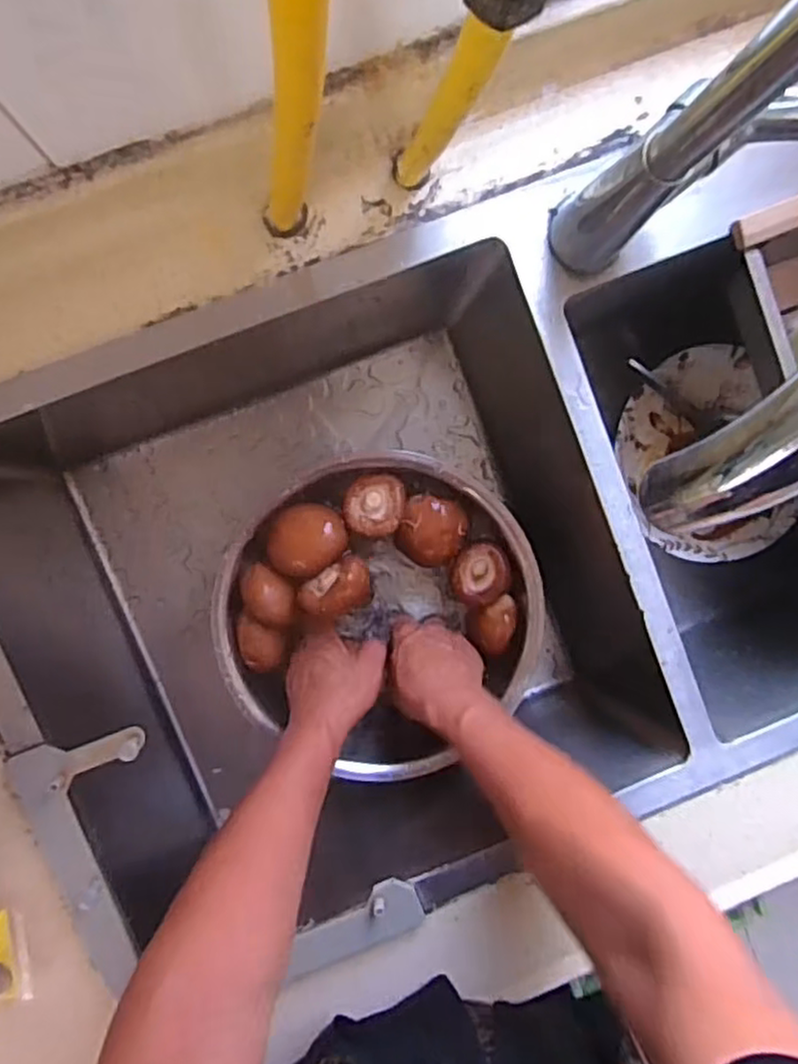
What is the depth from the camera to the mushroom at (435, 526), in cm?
60.1
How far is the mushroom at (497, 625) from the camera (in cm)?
60.2
